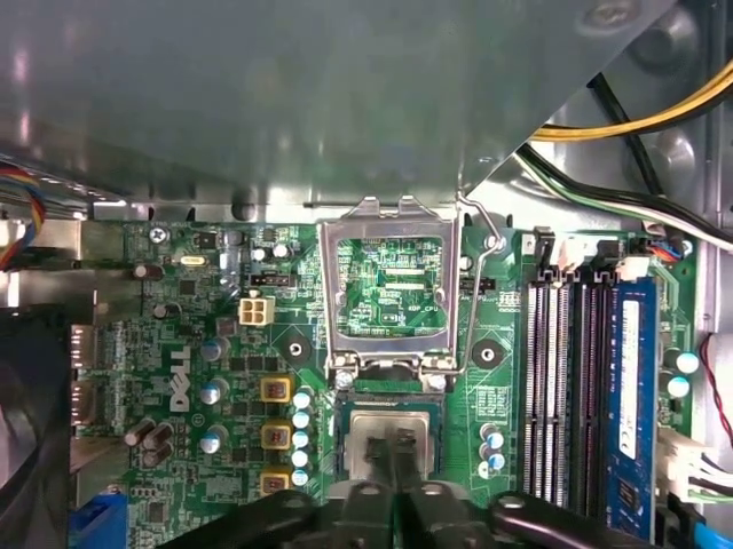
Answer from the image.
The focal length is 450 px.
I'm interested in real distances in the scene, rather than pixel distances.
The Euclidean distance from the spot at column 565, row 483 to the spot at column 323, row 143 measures 0.159 meters.
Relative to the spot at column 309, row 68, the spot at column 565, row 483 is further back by 0.111 meters.
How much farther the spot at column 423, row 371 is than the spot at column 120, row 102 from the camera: 0.096 meters.
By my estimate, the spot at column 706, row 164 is 0.183 meters from the camera.
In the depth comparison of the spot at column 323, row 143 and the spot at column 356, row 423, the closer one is the spot at column 323, row 143.
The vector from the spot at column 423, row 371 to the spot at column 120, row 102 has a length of 0.134 meters.
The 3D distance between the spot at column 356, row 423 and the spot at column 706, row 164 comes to 0.176 meters.
